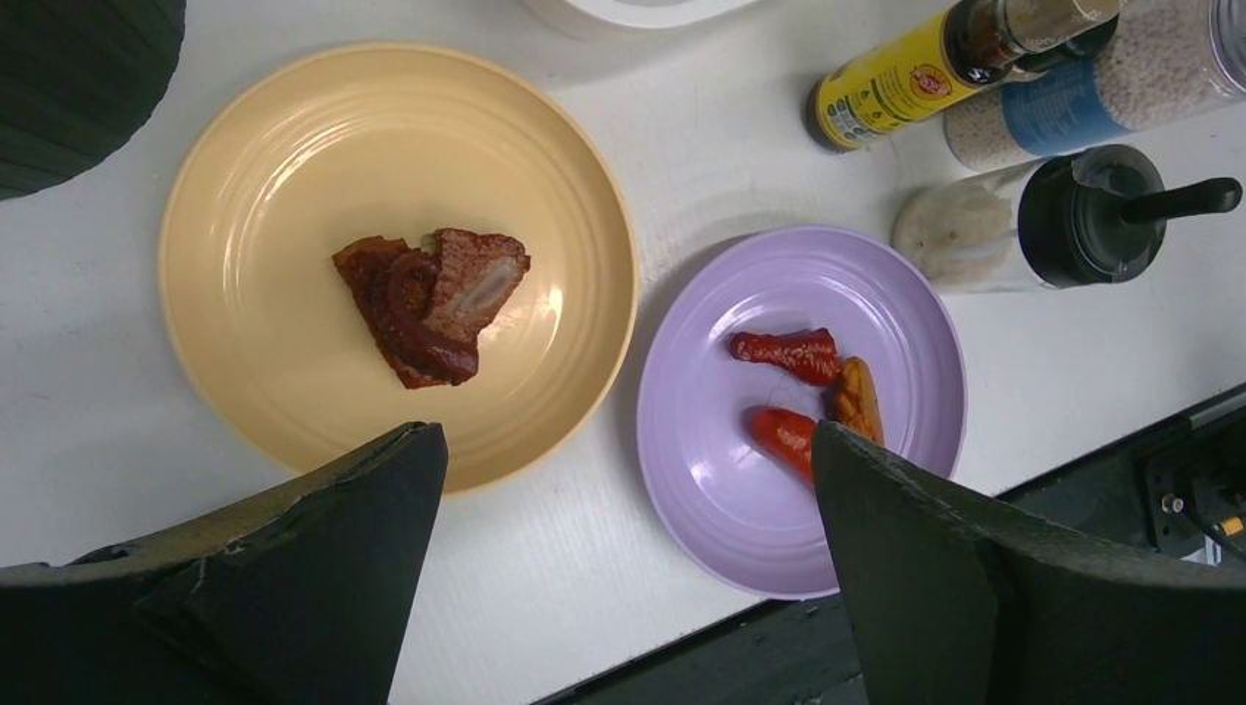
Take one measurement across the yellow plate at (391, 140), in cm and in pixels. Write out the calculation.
Actual size ≈ 19.8 cm
Opposite edges: (162, 234), (635, 294)
Apparent size = √((635 − 162)² + (294 − 234)²) = 477 px
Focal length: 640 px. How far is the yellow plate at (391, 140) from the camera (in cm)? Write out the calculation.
Distance = focal length × actual size / apparent size = 640 × 19.8 / 477 = 26.6 cm
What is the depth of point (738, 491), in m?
0.350
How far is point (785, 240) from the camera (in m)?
0.335
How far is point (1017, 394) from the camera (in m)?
0.411
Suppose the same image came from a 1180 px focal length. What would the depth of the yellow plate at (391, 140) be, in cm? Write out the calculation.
Distance = focal length × actual size / apparent size = 1180 × 19.8 / 477 = 49.0 cm
